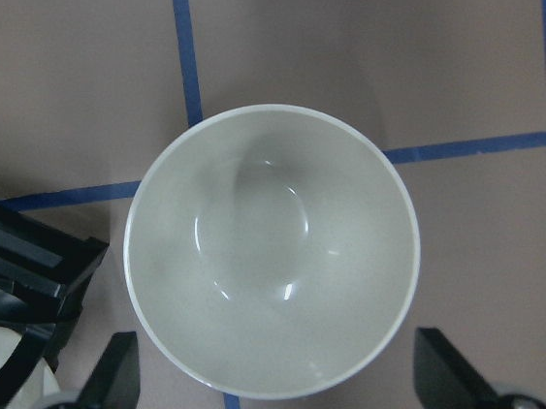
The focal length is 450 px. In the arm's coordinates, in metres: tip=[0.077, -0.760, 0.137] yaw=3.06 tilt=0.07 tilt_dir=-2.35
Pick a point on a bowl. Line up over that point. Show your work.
Bowl: pixel (271, 241)
Going straight down, the gripper lands at: (249, 253)
Error right in the picture: about 0.014 m
Error up in the picture: about 0.007 m
Picture right, in the arm's axes = (cos(yaw), sin(yaw)) = (cos(3.06), sin(3.06)) = (-0.997, 0.082)
Picture up, in the arm's axes = (-sin(yaw), cos(yaw)) = (-0.082, -0.997)
Move = error right * picture right + error up * picture up = 0.014 * (-0.997, 0.082) + 0.007 * (-0.082, -0.997) = (-0.015, -0.006) m
Goal = tip + move = (0.077, -0.760) + (-0.015, -0.006) = (0.062, -0.766) m
Distance to move = sqrt((-0.015)^2 + (-0.006)^2) = 0.016 m
Already lined up (within 0.02 m)? 0.016 < 0.02, so yes
